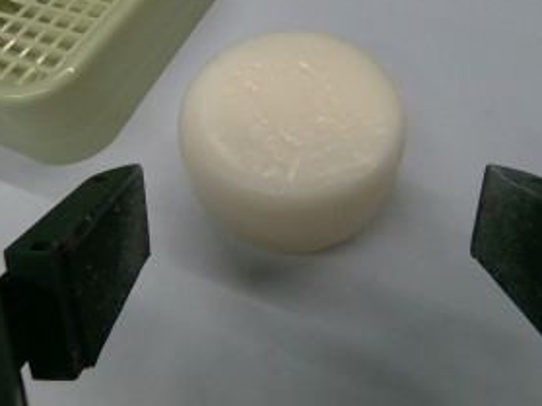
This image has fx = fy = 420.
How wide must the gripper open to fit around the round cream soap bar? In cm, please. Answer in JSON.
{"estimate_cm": 6.0}
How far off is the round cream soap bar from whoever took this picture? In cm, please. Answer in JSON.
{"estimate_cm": 11.0}
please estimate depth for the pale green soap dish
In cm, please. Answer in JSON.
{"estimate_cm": 16.6}
